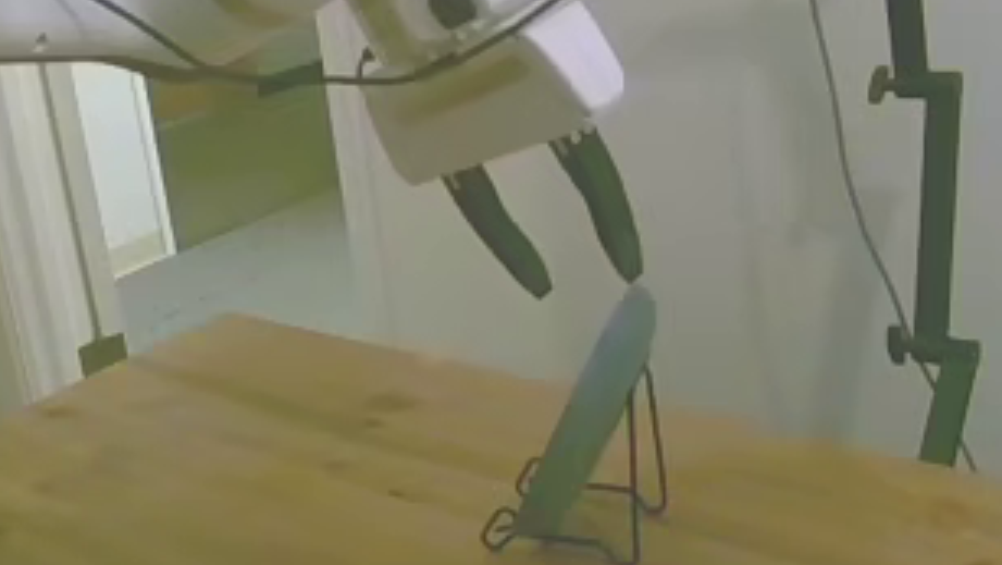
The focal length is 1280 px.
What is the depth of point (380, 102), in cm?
82.4
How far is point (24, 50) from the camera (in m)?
0.664
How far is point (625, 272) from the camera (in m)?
0.747
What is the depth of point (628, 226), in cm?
75.0
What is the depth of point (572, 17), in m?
0.699
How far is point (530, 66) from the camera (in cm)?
70.7
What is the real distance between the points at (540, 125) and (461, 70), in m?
0.062
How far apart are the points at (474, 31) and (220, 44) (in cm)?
14.2
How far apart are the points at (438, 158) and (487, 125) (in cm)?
6.1
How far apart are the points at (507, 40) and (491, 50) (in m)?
0.018
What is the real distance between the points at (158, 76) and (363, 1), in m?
0.128
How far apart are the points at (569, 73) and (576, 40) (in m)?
0.020
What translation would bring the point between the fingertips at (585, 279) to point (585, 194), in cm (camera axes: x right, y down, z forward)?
-0.7, -5.4, -5.5
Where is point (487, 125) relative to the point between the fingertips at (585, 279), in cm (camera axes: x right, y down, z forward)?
-6.3, -9.4, -3.5
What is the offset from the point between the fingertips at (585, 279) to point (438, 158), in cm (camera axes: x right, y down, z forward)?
-9.1, -7.5, 1.6
